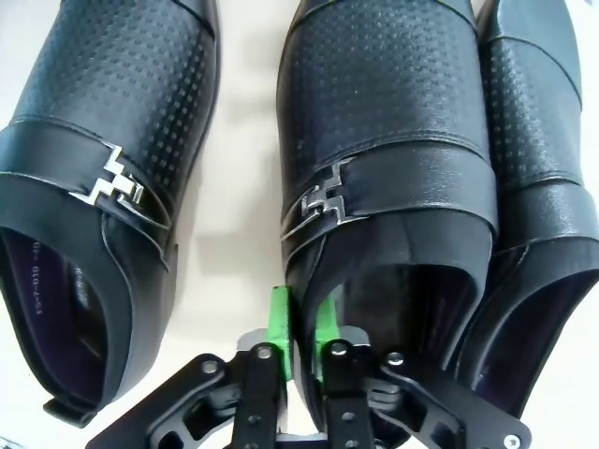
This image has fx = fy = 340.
Q: Compute the depth of pixel 259,64 in camera coordinates. Answer in cm. Roughly is fine. Don't use digits.
A: sixteen centimetres
Q: What's the spatial distance between pixel 584,337 and pixel 520,197 in cm? Roughly is fine. Don't use digits.
A: twenty-six centimetres
Q: Please tell me the depth of pixel 274,249 as seen from the camera. Answer in cm. Roughly is fine. Don't use digits.
A: twenty centimetres
Q: camera distance: pixel 520,197 less than pixel 584,337?
A: yep
Q: What distance is there between pixel 8,252 and pixel 259,64 in cm? Roughly is fine. Don't use digits.
A: fifteen centimetres
Q: From where this photo was taken, how far away is pixel 182,111 in cm? Roughly is fine. Don't use digits.
A: thirteen centimetres
